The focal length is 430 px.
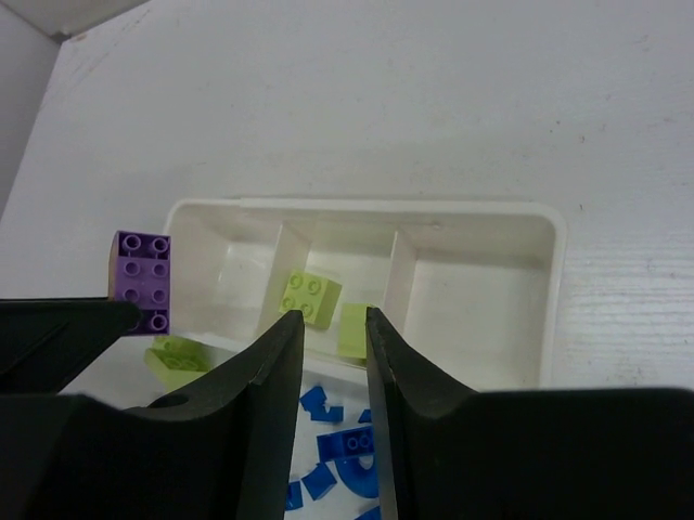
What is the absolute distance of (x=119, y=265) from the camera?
0.805 ft

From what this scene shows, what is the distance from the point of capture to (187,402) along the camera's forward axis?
7.2 centimetres

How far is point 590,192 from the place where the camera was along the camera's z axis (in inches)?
9.70

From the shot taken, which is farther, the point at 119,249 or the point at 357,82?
the point at 357,82

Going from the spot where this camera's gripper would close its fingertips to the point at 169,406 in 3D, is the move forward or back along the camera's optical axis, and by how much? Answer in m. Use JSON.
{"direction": "back", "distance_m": 0.080}

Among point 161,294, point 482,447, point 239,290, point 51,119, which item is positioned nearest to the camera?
point 482,447

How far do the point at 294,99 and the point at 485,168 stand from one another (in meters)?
0.194

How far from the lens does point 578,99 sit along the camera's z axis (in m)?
0.265

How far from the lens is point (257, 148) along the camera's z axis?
0.390 m

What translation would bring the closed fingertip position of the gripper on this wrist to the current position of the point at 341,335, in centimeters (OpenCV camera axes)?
(0.0, 2.4, 10.5)

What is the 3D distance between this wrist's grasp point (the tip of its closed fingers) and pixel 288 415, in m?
0.043

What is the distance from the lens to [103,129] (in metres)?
0.537

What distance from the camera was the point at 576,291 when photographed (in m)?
0.235

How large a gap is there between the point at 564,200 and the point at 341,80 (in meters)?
0.213

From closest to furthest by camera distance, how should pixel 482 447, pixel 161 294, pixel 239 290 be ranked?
1. pixel 482 447
2. pixel 161 294
3. pixel 239 290

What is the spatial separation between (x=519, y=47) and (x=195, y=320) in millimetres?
315

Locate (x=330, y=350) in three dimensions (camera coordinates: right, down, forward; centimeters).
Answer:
(-1.3, 5.9, 29.2)

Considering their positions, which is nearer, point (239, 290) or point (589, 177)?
point (589, 177)

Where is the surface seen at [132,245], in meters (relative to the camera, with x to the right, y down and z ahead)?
(-0.130, -0.011, 0.255)

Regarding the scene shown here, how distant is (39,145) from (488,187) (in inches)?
25.45

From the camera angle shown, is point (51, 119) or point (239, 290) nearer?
point (239, 290)

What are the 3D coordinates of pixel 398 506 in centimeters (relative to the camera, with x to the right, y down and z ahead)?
(0.8, 3.9, 6.9)

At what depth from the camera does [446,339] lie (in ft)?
0.846

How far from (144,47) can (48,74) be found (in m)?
0.315

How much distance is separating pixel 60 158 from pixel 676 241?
67.4cm

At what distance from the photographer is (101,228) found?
476 mm

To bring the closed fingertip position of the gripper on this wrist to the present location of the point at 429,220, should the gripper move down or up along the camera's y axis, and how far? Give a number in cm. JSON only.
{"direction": "up", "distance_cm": 4.2}
